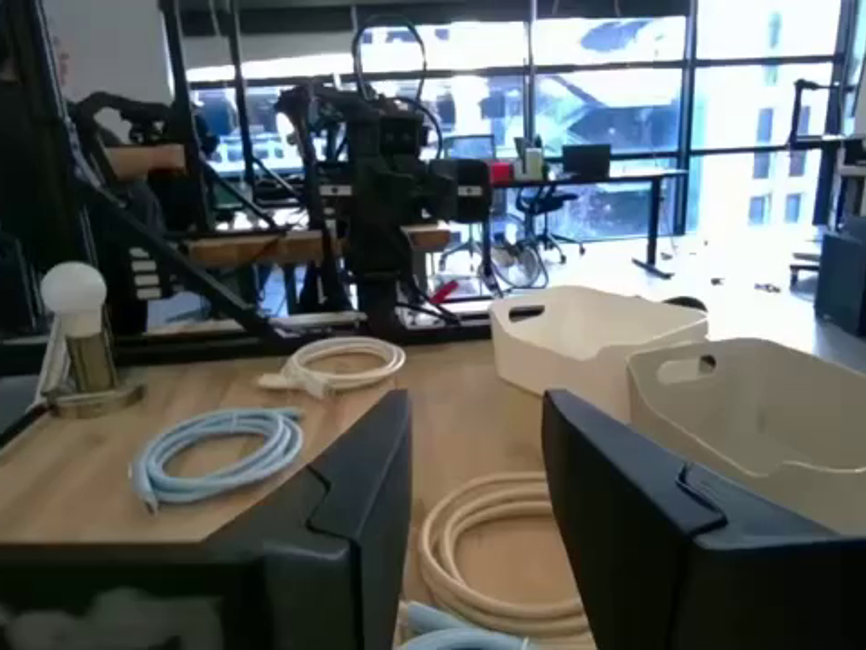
Looking at the gripper, is the beige bin at pixel (x=852, y=450) off to its left or its right?
right
Should the gripper go up or down in the onboard camera view so it's aimed squarely at the beige bin at pixel (x=852, y=450)?
down
How far forward is the beige bin at pixel (x=852, y=450), measured from the fingertips along where the gripper points? I need it in inches. Leave out the unit.
10.4
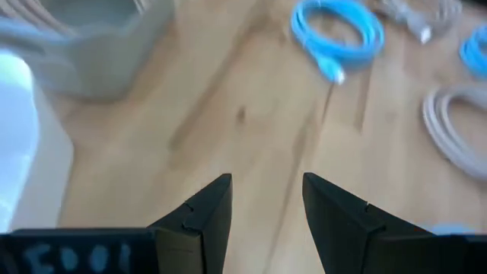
Looking at the gripper, is the beige bin at pixel (x=85, y=64) off to its left or its right?
left
Should the gripper go up or down in the onboard camera view so it's aimed squarely at the beige bin at pixel (x=85, y=64)?
up
How far forward is the beige bin at pixel (x=85, y=64), measured from the fingertips along where the gripper points? I need it in inches. Leave out the unit.
4.0
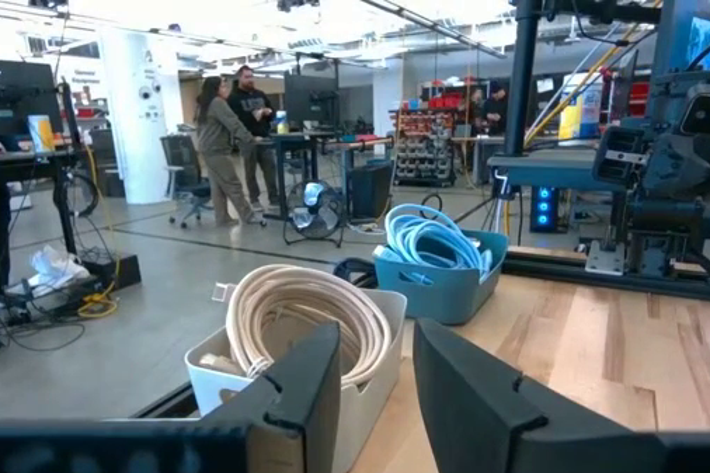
Looking at the gripper, is the white bin at pixel (x=215, y=385) off to its left or its right?
left
Should the gripper go up or down in the onboard camera view so it's aimed squarely at the white bin at pixel (x=215, y=385)?
down
How far forward is the white bin at pixel (x=215, y=385), measured from the fingertips along where the gripper points? I need it in inches. Leave out the unit.
7.1
